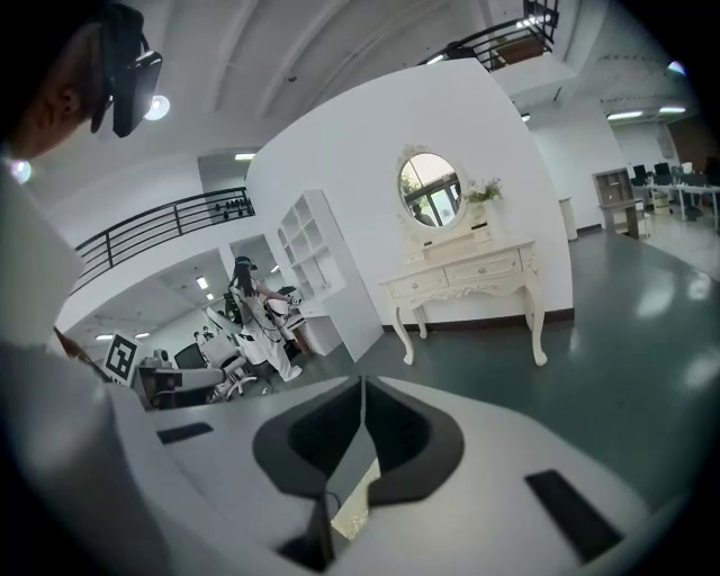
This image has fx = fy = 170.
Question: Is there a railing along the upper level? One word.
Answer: Yes

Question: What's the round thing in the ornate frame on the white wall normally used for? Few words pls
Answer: Looking at your reflection

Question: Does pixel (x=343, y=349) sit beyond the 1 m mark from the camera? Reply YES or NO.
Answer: YES

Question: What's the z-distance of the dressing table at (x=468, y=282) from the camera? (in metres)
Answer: Approximately 0.86 m

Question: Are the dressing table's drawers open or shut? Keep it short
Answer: Shut

